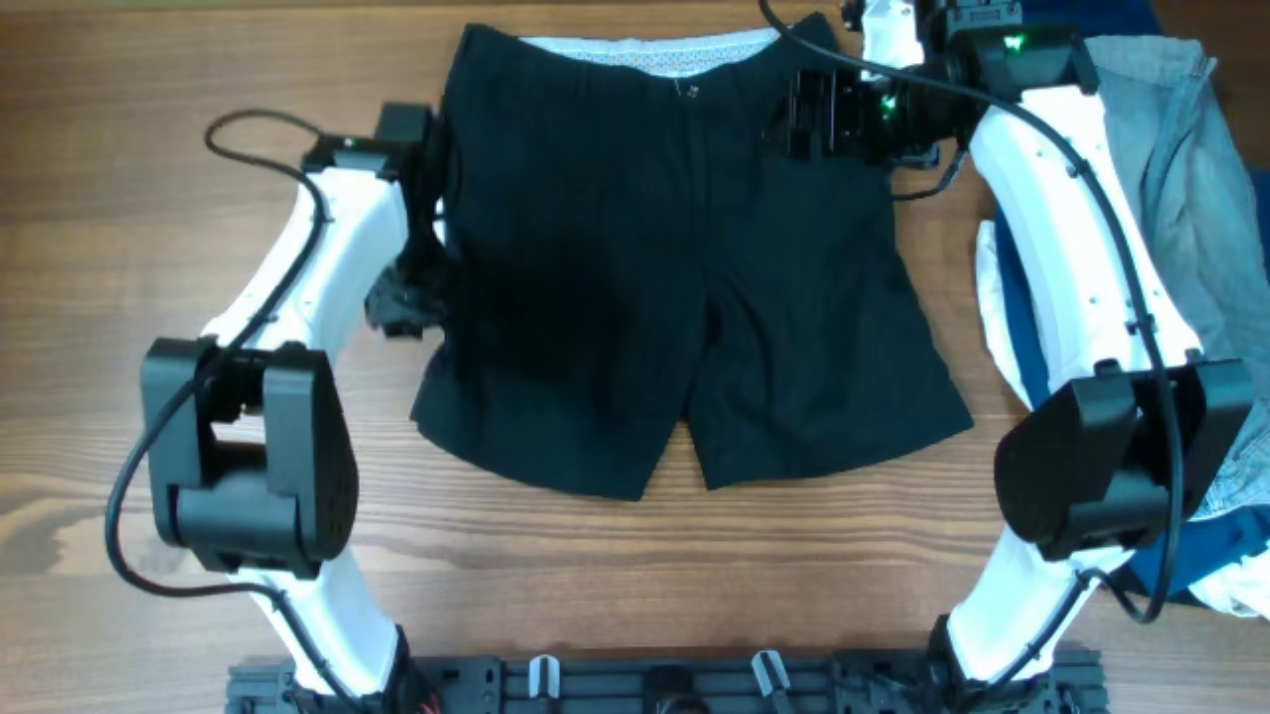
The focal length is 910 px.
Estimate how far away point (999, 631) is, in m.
0.619
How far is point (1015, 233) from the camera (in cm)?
53.3
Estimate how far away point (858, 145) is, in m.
0.700
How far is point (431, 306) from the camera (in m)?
0.780
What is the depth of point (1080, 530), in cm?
49.3
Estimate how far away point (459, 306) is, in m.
0.784
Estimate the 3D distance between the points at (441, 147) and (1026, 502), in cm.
50.6
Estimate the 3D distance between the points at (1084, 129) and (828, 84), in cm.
22.7
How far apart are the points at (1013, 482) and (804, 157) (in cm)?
31.1
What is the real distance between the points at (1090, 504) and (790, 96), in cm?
38.2
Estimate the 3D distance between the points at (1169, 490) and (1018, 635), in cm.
17.7
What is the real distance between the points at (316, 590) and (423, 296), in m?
0.291
